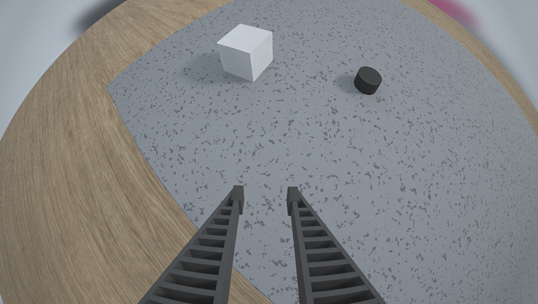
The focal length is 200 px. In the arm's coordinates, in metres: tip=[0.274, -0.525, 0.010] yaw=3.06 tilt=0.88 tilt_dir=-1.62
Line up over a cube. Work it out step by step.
Cube: at (246, 51)
Where the gripper would land if lowered vertically: (268, 207)
Offset right in the picture ≈ -0.028 m
Offset up in the picture ≈ 0.175 m
Picture right, in the arm's axes = (cos(yaw), sin(yaw)) = (cos(3.06), sin(3.06)) = (-0.997, 0.082)
Picture up, in the arm's axes = (-sin(yaw), cos(yaw)) = (-0.082, -0.997)
Move = offset right · picture right + offset up · picture up = -0.028 · (-0.997, 0.082) + 0.175 · (-0.082, -0.997) = (0.014, -0.177) m
Goal = tip + move = (0.274, -0.525) + (0.014, -0.177) = (0.288, -0.702) m
Length of the move = √(0.014² + (-0.177)²) = 0.178 m
Lined up already (within 0.02 m)? 0.178 ≥ 0.02, so no
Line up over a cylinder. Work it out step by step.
Cylinder: at (367, 80)
Where the gripper would land if lowered vertically: (268, 207)
Offset right in the picture ≈ 0.136 m
Offset up in the picture ≈ 0.163 m
Picture right, in the arm's axes = (cos(yaw), sin(yaw)) = (cos(3.06), sin(3.06)) = (-0.997, 0.082)
Picture up, in the arm's axes = (-sin(yaw), cos(yaw)) = (-0.082, -0.997)
Move = offset right · picture right + offset up · picture up = 0.136 · (-0.997, 0.082) + 0.163 · (-0.082, -0.997) = (-0.149, -0.151) m
Goal = tip + move = (0.274, -0.525) + (-0.149, -0.151) = (0.125, -0.676) m
Length of the move = √((-0.149)² + (-0.151)²) = 0.212 m
Lined up already (within 0.02 m)? 0.212 ≥ 0.02, so no
